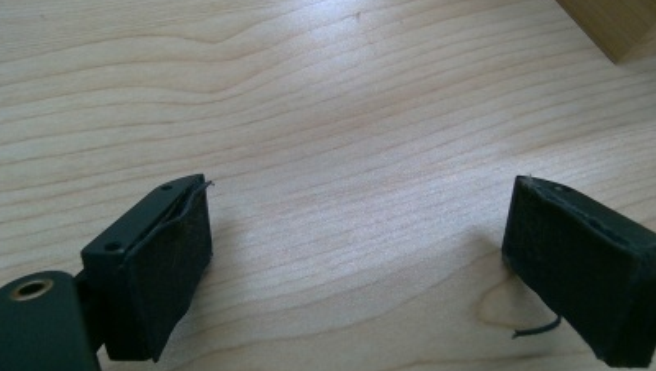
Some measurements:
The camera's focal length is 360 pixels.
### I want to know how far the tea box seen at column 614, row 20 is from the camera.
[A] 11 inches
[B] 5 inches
B

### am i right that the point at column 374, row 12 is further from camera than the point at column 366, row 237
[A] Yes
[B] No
A

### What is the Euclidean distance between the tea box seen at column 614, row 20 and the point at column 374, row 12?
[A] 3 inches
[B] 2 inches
A

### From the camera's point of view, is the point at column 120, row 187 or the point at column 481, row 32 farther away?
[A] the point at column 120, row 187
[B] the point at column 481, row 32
B

